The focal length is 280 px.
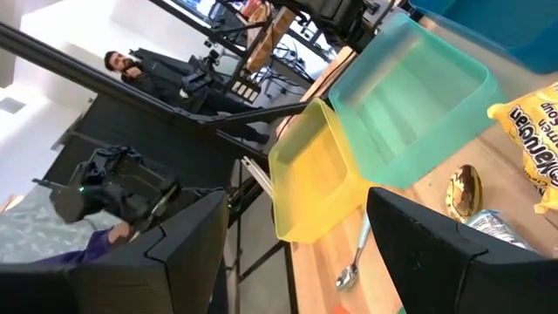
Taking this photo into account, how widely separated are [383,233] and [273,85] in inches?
91.14

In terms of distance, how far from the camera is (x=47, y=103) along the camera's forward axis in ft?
11.75

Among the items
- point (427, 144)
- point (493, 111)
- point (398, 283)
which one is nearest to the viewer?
point (398, 283)

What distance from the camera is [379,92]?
0.54 metres

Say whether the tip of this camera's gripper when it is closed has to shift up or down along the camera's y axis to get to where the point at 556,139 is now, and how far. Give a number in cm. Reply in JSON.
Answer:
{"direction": "up", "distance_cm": 3.2}

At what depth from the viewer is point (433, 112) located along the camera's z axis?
16.25 inches

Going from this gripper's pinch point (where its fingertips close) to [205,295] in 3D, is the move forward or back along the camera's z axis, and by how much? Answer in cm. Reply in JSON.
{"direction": "back", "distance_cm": 2.7}

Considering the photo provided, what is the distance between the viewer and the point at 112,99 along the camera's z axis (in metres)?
0.58

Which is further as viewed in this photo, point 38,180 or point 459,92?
point 38,180

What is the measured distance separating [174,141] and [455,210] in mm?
3204

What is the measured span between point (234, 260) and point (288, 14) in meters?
2.18

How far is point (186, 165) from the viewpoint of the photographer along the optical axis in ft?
10.24

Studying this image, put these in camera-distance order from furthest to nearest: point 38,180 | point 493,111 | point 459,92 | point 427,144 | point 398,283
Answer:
1. point 38,180
2. point 459,92
3. point 427,144
4. point 493,111
5. point 398,283

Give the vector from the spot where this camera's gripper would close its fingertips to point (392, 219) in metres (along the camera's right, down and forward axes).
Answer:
(0.025, 0.001, -0.021)

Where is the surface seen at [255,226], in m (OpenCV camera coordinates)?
(-0.208, 0.659, 2.666)

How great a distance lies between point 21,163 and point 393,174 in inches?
157.55

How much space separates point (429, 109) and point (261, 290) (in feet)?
6.73

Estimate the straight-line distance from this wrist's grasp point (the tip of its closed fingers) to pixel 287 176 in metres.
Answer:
0.56

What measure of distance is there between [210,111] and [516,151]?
1.73m

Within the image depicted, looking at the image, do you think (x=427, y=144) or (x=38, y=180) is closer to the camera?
(x=427, y=144)

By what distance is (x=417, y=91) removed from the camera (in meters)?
0.46

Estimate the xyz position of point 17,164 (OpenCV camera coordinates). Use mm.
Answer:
(-2813, 93, 3051)

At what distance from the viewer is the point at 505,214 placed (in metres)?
0.28

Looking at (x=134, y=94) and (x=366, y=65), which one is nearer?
(x=366, y=65)

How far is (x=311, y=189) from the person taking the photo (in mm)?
597

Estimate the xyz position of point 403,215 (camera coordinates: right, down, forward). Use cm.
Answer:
(3.6, 1.7, 8.2)

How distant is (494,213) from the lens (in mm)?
269
